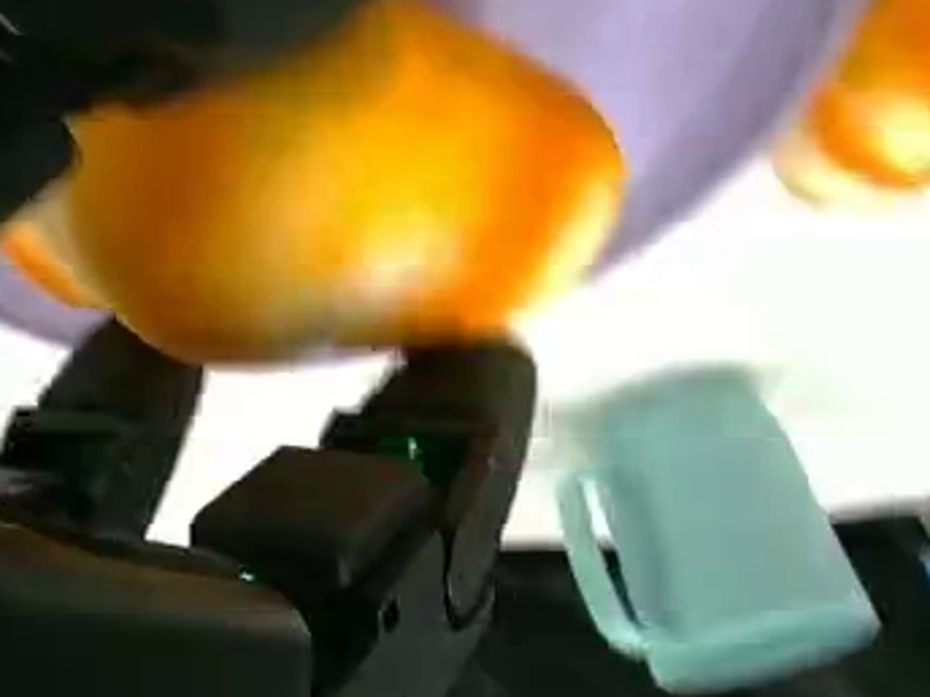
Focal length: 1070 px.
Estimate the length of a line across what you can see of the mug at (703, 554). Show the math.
Actual size: about 12.4 cm
Edges: (621, 390), (766, 680)
Size in the image = sqrt((766 - 621)^2 + (680 - 390)^2) = 324 px
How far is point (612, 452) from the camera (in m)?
0.385
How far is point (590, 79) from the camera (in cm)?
23.6
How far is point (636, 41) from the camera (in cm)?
22.7
